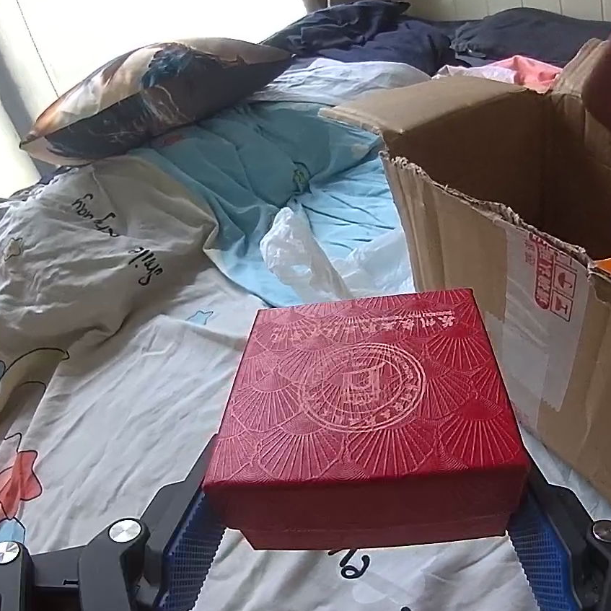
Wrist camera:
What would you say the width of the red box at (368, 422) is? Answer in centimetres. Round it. 7
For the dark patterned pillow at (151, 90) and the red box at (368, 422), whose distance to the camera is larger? dark patterned pillow
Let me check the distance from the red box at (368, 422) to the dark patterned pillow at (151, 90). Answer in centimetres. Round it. 59
